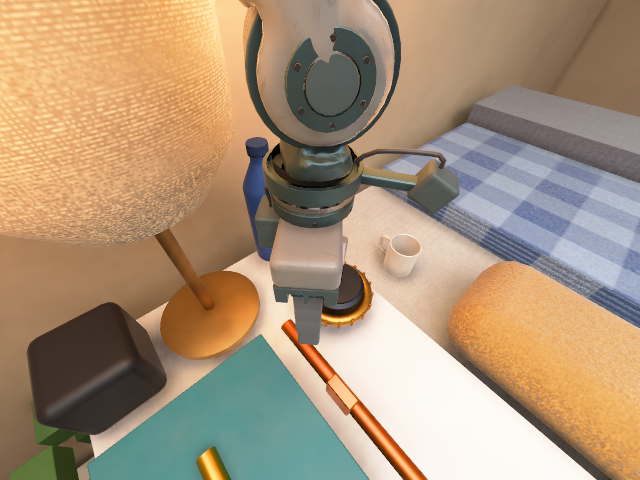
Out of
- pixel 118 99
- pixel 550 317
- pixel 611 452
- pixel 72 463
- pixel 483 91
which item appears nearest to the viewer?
pixel 118 99

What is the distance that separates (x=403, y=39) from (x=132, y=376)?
0.959 m

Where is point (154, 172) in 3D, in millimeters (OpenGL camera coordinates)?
(-118, 48, -182)

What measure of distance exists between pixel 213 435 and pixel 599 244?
3.075ft

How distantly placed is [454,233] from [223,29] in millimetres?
751

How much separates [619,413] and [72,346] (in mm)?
727

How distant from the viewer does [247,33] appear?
10.6 centimetres

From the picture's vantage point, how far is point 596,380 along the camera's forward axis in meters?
0.365

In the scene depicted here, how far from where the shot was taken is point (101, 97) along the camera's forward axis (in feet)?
0.464

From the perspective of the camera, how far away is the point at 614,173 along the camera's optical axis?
894mm

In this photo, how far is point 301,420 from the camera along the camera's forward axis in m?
0.280

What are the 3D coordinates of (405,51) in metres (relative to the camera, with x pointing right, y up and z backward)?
(0.250, 0.551, -0.750)

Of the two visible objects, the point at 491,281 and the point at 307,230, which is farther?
the point at 491,281

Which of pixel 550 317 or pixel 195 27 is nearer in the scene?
pixel 195 27

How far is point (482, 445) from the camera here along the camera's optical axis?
373mm

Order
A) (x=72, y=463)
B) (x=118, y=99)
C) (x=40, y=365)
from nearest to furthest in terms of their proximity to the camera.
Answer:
(x=118, y=99)
(x=40, y=365)
(x=72, y=463)

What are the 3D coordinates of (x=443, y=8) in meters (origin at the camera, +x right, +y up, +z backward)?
(0.363, 0.681, -0.755)

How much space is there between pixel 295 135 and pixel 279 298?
11.5cm

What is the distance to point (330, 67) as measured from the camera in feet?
0.341

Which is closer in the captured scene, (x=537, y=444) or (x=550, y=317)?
(x=537, y=444)

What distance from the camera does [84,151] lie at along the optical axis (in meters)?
0.150

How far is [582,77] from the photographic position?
215.1cm

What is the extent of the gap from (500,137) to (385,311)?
1.007 metres
